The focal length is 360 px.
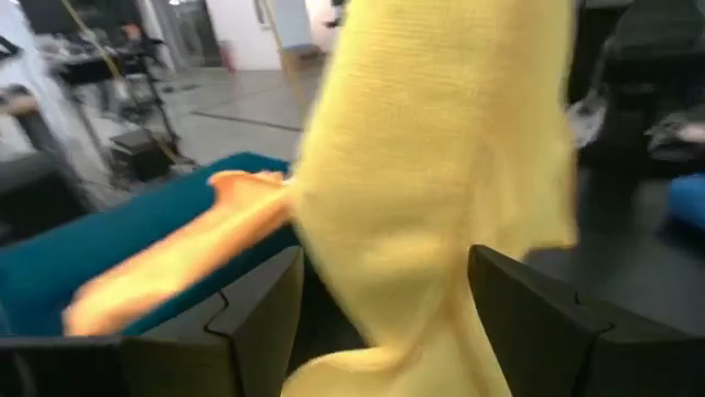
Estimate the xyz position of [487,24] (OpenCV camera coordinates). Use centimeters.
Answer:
(4.2, -5.7, 11.4)

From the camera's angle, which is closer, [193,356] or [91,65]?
[193,356]

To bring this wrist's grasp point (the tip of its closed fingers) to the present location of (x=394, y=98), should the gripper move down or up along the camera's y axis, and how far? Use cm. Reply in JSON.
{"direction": "up", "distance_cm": 5.3}

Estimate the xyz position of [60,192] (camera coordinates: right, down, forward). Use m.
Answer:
(-1.790, -0.058, 2.138)

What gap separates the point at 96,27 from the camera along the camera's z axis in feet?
7.164

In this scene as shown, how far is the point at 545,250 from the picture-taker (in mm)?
310

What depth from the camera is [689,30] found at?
35.8cm

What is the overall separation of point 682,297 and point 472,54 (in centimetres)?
25.8

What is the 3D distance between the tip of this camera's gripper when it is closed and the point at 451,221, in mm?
26

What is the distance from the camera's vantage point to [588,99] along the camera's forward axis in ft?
1.423

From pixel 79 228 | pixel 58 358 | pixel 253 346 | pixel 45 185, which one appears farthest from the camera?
pixel 45 185

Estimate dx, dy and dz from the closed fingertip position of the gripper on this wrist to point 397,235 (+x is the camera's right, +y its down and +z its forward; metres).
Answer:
(0.004, -0.008, 0.011)

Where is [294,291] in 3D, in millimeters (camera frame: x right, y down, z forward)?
(-16, 23, 93)

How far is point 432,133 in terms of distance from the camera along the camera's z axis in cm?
11.7

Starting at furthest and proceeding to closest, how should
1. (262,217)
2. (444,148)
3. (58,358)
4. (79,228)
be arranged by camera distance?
(79,228) > (262,217) > (444,148) > (58,358)

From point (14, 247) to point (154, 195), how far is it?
0.116 metres

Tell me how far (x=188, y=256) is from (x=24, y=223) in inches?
97.96

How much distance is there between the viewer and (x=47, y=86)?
2.526m

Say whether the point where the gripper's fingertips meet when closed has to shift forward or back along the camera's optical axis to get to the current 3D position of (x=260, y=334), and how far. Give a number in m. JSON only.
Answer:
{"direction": "back", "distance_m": 0.039}

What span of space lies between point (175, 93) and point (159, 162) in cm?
247.0

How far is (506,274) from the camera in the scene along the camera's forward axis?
3.33 inches

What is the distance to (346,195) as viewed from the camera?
121 millimetres

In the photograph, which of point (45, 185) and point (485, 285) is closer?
point (485, 285)

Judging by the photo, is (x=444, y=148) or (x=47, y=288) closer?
(x=444, y=148)

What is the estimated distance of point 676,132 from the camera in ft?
1.403

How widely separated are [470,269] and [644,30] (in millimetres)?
423

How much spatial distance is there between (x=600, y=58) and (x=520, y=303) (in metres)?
0.426
